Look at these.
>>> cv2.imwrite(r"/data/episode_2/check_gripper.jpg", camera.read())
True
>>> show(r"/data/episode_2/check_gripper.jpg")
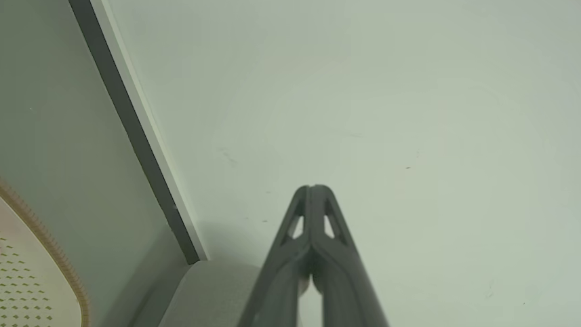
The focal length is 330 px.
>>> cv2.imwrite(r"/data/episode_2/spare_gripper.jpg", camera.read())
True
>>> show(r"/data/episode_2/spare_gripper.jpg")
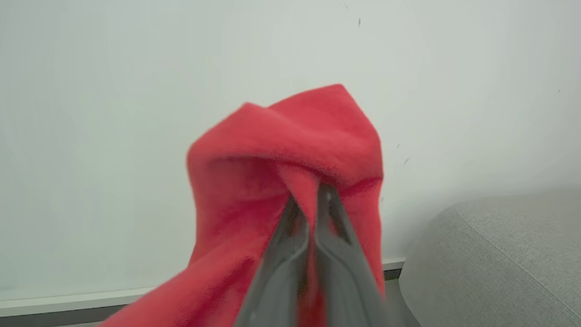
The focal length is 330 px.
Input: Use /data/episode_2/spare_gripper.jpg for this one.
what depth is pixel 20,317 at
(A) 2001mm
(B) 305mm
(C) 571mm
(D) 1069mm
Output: C
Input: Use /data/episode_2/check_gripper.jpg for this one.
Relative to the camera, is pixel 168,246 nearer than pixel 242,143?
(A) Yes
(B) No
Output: B
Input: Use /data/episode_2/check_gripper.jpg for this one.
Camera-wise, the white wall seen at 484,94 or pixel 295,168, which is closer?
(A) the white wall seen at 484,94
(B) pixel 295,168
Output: A
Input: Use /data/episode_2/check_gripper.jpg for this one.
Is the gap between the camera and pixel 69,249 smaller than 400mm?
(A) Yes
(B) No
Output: B
